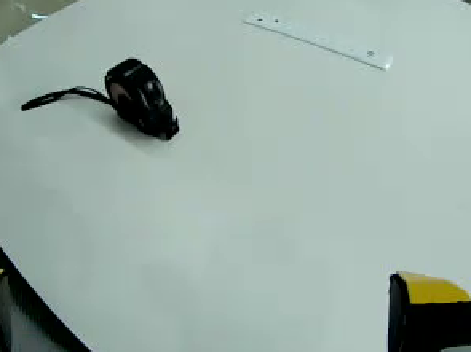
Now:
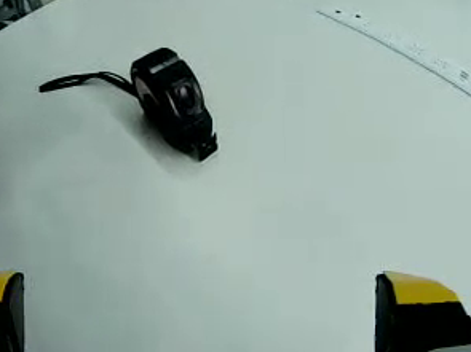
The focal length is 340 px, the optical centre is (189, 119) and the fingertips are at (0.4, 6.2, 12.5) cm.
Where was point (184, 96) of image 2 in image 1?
[151, 90]
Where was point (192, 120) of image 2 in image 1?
[158, 109]
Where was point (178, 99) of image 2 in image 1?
[147, 93]
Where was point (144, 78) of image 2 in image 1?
[119, 82]
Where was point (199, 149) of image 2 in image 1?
[166, 131]
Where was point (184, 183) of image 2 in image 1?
[159, 159]
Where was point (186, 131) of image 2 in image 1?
[153, 119]
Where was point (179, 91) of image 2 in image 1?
[148, 86]
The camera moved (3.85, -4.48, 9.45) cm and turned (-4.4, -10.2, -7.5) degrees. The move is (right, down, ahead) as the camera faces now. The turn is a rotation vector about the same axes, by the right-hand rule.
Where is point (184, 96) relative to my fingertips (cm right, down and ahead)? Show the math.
In image 1: (151, 90)
Lens distortion: small
With the camera's turn undone = (151, 90) rotated by (4.4, 10.2, 7.5) degrees = (217, 63)
Parallax in x = 217 - 184 = 33 px
Pixels from centre = 217 - 189 = 28 px
Depth = (focal length × move right - pixels from centre × move ahead) / parallax = (340 × 3.85 - 28 × 9.45) / 33 = (1309 - 264.6) / 33 = 1044.4 / 33 = 31.6 cm
Right of the camera = (x - centre x) × depth / focal length = (184 - 189) × 31.6 / 340 = -0.5 cm
Down from the camera = (y - centre y) × depth / focal length = (96 - 119) × 31.6 / 340 = -2.1 cm
Offset = (right, down, depth) - fingertips = (-0.5, -2.1, 31.6) - (0.4, 6.2, 12.5) = (-0.9, -8.3, 19.1) cm
Would closing now pinch that exact spot? no
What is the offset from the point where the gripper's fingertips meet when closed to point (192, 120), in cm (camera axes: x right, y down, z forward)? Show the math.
In image 1: (158, 109)
Lens distortion: small
With the camera's turn undone = (158, 109) rotated by (4.4, 10.2, 7.5) degrees = (222, 83)
Parallax in y = 83 - 120 = -37 px
Pixels from centre = 83 - 119 = -36 px
Depth = (focal length × move down - pixels from centre × move ahead) / parallax = (340 × (-4.48) - (-36) × 9.45) / (-37) = (-1523.2 - (-340.2)) / (-37) = -1183 / (-37) = 32.0 cm
Right of the camera = (x - centre x) × depth / focal length = (192 - 189) × 32.0 / 340 = 0.3 cm
Down from the camera = (y - centre y) × depth / focal length = (120 - 119) × 32.0 / 340 = 0.1 cm
Offset = (right, down, depth) - fingertips = (0.3, 0.1, 32.0) - (0.4, 6.2, 12.5) = (-0.1, -6.1, 19.5) cm
Would closing now pinch that exact spot? no
